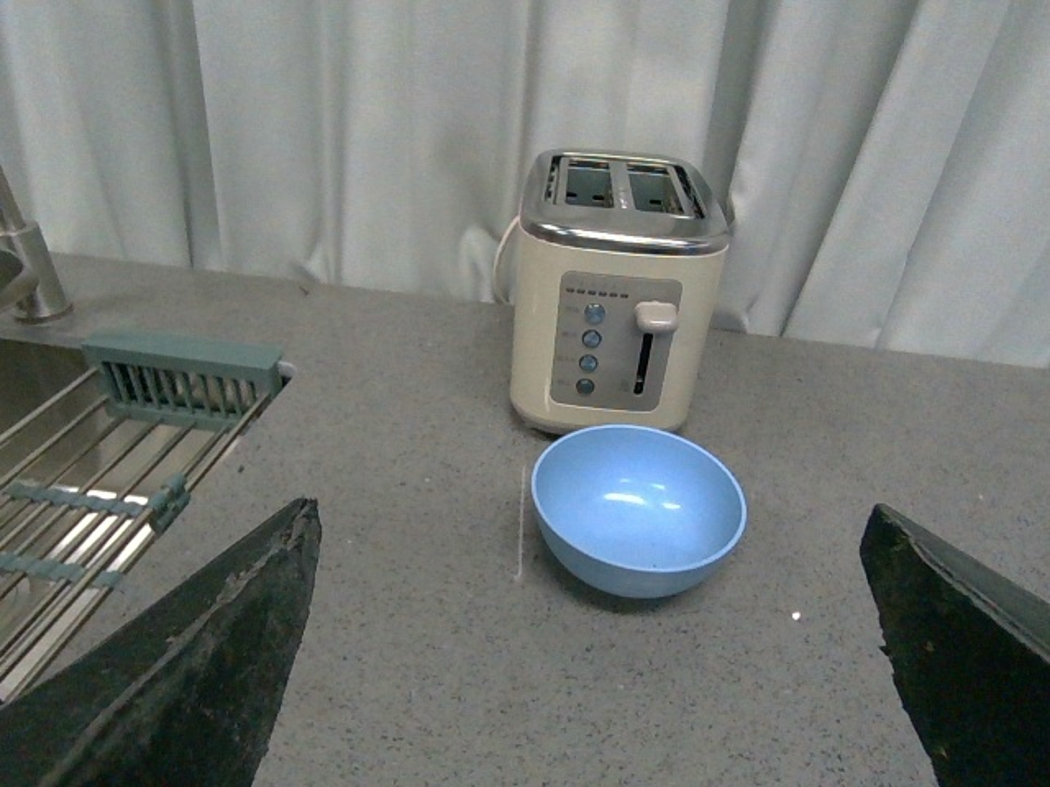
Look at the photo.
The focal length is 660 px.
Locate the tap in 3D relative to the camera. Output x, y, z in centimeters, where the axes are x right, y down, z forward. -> (-48.8, -11.6, 64.0)
